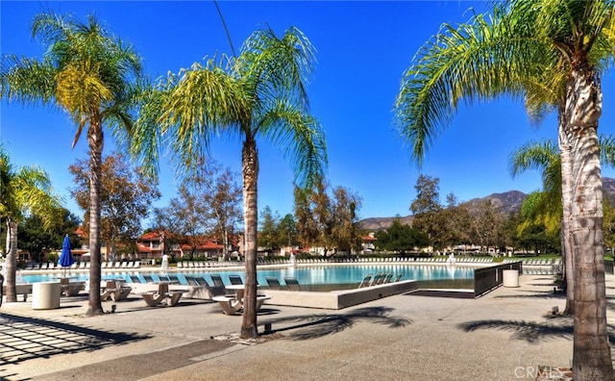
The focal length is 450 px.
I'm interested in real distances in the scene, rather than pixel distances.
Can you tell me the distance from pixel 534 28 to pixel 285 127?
16.8ft

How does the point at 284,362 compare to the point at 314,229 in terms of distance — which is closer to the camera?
the point at 284,362

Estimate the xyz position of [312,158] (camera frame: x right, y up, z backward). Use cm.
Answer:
(12, 71, -991)

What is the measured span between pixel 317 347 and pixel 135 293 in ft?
39.3

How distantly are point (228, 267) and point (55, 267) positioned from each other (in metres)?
18.7

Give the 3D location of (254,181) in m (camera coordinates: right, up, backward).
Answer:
(-1.04, 0.18, -8.73)

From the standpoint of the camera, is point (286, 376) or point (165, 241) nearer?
point (286, 376)

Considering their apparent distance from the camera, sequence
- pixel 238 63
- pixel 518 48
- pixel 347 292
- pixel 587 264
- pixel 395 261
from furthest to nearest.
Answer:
pixel 395 261 > pixel 347 292 > pixel 238 63 > pixel 518 48 > pixel 587 264

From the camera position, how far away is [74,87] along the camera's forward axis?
35.7 ft

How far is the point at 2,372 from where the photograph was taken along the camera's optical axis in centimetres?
632

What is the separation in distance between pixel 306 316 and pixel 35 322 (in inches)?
259

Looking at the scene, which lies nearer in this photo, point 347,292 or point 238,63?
point 238,63

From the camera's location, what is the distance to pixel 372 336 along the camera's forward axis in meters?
8.66

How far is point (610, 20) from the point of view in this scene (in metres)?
5.51

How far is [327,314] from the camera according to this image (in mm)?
11797

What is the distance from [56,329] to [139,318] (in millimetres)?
1965

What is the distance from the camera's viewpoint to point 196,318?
1116 centimetres

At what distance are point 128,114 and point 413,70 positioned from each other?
31.4 ft

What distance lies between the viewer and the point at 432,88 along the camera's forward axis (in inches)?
252

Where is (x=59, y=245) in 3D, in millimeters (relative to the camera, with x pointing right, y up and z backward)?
(-38025, -8458, -68750)

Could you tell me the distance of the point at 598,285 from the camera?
5.13 metres

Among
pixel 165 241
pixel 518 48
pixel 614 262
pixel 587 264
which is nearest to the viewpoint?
pixel 587 264

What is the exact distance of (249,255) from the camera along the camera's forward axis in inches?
332
